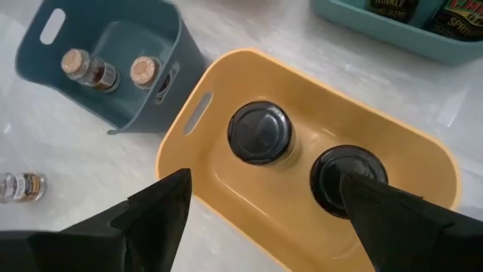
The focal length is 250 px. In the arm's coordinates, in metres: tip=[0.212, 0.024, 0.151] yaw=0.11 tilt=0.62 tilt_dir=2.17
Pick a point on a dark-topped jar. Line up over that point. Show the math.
Dark-topped jar: at (264, 143)
Spot straight below the gripper: (300, 180)
Offset right in the picture ≈ -0.012 m
Offset up in the picture ≈ 0.022 m
Picture right, in the arm's axes = (cos(yaw), sin(yaw)) = (cos(0.11), sin(0.11)) = (0.994, 0.110)
Picture up, in the arm's axes = (-sin(yaw), cos(yaw)) = (-0.110, 0.994)
Move = offset right × picture right + offset up × picture up = -0.012 × (0.994, 0.110) + 0.022 × (-0.110, 0.994) = (-0.014, 0.021) m
Target = tip + move = (0.212, 0.024) + (-0.014, 0.021) = (0.198, 0.045) m
Length of the move = √((-0.014)² + 0.021²) = 0.025 m
Already lined up (within 0.02 m)? 0.025 ≥ 0.02, so no
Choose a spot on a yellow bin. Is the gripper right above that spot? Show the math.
Yellow bin: at (260, 196)
Spot straight below the gripper: (300, 180)
Offset right in the picture ≈ -0.041 m
Offset up in the picture ≈ -0.017 m
Picture right, in the arm's axes = (cos(yaw), sin(yaw)) = (cos(0.11), sin(0.11)) = (0.994, 0.110)
Picture up, in the arm's axes = (-sin(yaw), cos(yaw)) = (-0.110, 0.994)
Move = offset right × picture right + offset up × picture up = -0.041 × (0.994, 0.110) + (-0.017) × (-0.110, 0.994) = (-0.039, -0.021) m
Target = tip + move = (0.212, 0.024) + (-0.039, -0.021) = (0.173, 0.003) m
Length of the move = √((-0.039)² + (-0.021)²) = 0.044 m
Lined up (within 0.02 m)? 0.044 ≥ 0.02, so no
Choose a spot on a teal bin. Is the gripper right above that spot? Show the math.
Teal bin: at (453, 52)
Spot straight below the gripper: (300, 180)
Offset right in the picture ≈ 0.129 m
Offset up in the picture ≈ 0.102 m
Picture right, in the arm's axes = (cos(yaw), sin(yaw)) = (cos(0.11), sin(0.11)) = (0.994, 0.110)
Picture up, in the arm's axes = (-sin(yaw), cos(yaw)) = (-0.110, 0.994)
Move = offset right × picture right + offset up × picture up = 0.129 × (0.994, 0.110) + 0.102 × (-0.110, 0.994) = (0.117, 0.116) m
Target = tip + move = (0.212, 0.024) + (0.117, 0.116) = (0.329, 0.140) m
Length of the move = √(0.117² + 0.116²) = 0.165 m
Lined up (within 0.02 m)? 0.165 ≥ 0.02, so no
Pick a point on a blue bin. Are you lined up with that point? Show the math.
Blue bin: at (123, 29)
Spot straight below the gripper: (300, 180)
Offset right in the picture ≈ -0.239 m
Offset up in the picture ≈ 0.211 m
Picture right, in the arm's axes = (cos(yaw), sin(yaw)) = (cos(0.11), sin(0.11)) = (0.994, 0.110)
Picture up, in the arm's axes = (-sin(yaw), cos(yaw)) = (-0.110, 0.994)
Move = offset right × picture right + offset up × picture up = -0.239 × (0.994, 0.110) + 0.211 × (-0.110, 0.994) = (-0.261, 0.183) m
Target = tip + move = (0.212, 0.024) + (-0.261, 0.183) = (-0.049, 0.207) m
Length of the move = √((-0.261)² + 0.183²) = 0.319 m
Lined up (within 0.02 m)? 0.319 ≥ 0.02, so no
